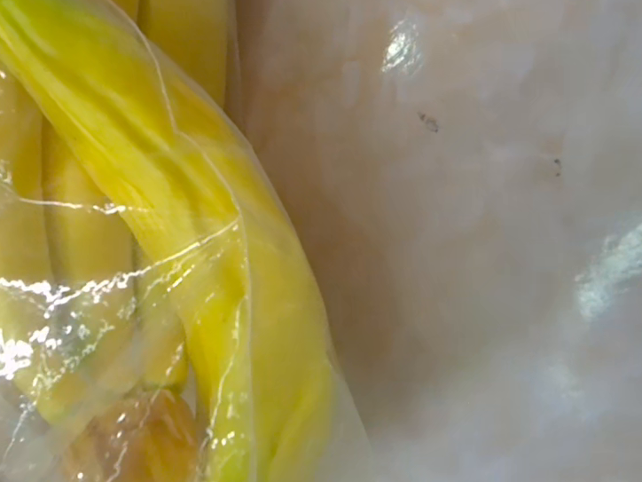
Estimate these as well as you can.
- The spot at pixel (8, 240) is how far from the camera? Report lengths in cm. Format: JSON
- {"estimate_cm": 12.6}
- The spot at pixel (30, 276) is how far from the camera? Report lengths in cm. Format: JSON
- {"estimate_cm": 12.6}
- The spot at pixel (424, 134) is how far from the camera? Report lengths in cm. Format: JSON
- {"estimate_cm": 17.0}
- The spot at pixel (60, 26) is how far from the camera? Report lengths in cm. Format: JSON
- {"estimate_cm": 12.2}
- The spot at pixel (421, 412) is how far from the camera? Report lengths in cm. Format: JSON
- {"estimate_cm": 17.7}
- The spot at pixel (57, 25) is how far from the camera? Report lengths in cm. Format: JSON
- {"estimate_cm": 12.1}
